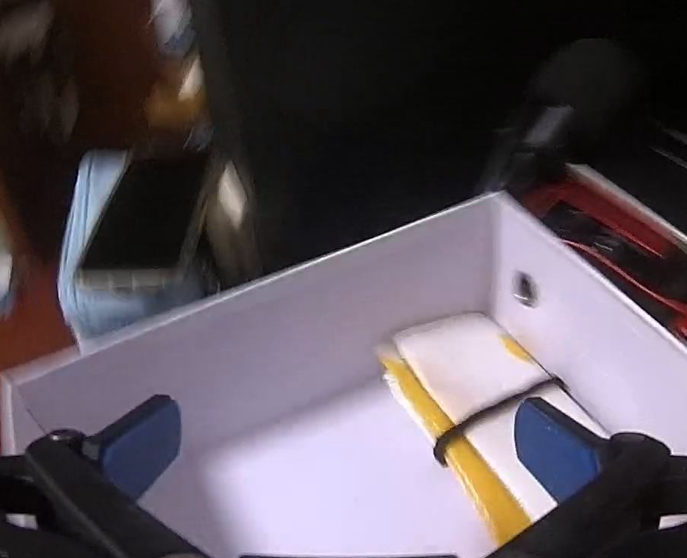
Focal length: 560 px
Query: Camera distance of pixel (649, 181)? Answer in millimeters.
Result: 365 mm
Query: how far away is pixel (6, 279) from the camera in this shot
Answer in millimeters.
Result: 1651 mm
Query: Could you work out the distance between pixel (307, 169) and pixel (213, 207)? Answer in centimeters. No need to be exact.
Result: 9 cm
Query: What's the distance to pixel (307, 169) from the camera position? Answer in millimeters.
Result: 389 mm
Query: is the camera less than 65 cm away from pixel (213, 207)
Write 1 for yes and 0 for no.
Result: 1
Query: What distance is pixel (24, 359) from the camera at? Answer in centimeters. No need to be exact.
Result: 145 cm
